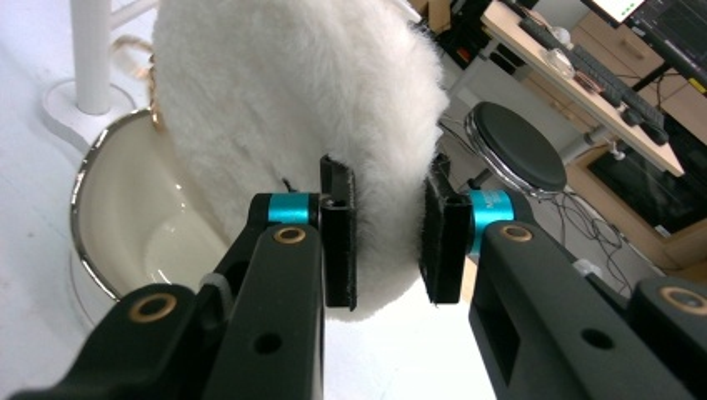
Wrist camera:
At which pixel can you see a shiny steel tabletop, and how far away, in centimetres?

shiny steel tabletop not visible

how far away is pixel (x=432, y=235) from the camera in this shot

9.3 centimeters

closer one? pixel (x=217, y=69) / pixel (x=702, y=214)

pixel (x=217, y=69)

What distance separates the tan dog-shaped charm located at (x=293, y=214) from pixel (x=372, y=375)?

not in the image

